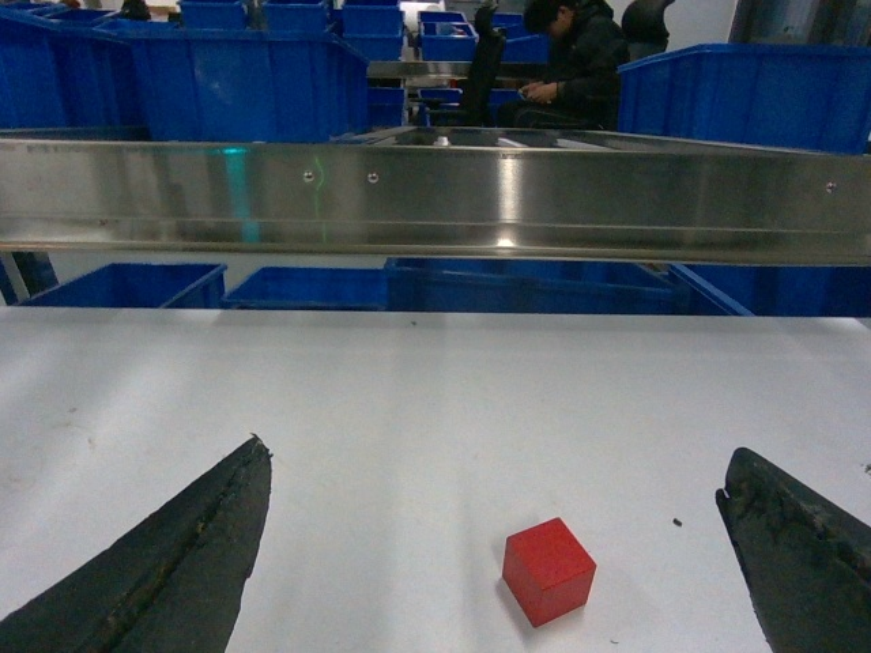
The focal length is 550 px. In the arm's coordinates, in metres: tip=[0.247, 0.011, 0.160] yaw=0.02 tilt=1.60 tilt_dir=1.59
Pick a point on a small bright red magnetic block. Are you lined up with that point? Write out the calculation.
Small bright red magnetic block: at (549, 570)
Spot straight below the gripper: below the picture
Error right in the picture ≈ 0.044 m
Error up in the picture ≈ 0.110 m
Picture right, in the arm's axes = (cos(yaw), sin(yaw)) = (cos(0.02), sin(0.02)) = (1.000, 0.020)
Picture up, in the arm's axes = (-sin(yaw), cos(yaw)) = (-0.020, 1.000)
Move = error right · picture right + error up · picture up = 0.044 · (1.000, 0.020) + 0.110 · (-0.020, 1.000) = (0.042, 0.111) m
New position = tip + move = (0.247, 0.011) + (0.042, 0.111) = (0.289, 0.122) m
Distance to move = √(0.042² + 0.111²) = 0.119 m
Lined up (within 0.02 m)? 0.119 ≥ 0.02, so no
